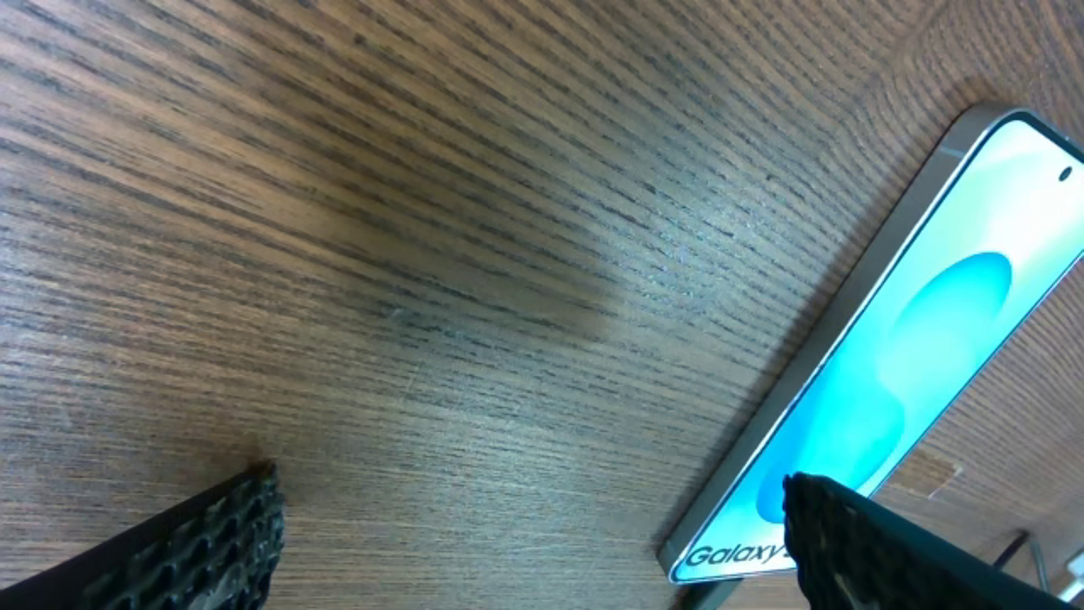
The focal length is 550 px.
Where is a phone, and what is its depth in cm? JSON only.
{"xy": [976, 246], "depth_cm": 12.6}
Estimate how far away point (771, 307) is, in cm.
12.2
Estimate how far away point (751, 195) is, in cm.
10.3
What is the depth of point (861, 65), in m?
0.10
